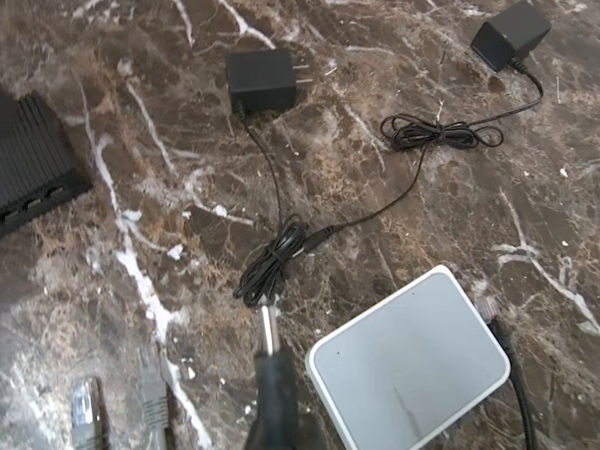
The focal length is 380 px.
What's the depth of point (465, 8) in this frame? 35.3 centimetres
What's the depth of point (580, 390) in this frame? 24.4 centimetres
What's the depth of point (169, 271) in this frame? 24.0 centimetres
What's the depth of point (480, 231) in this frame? 27.5 centimetres
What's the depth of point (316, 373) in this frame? 20.8 centimetres
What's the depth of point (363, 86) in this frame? 30.9 centimetres
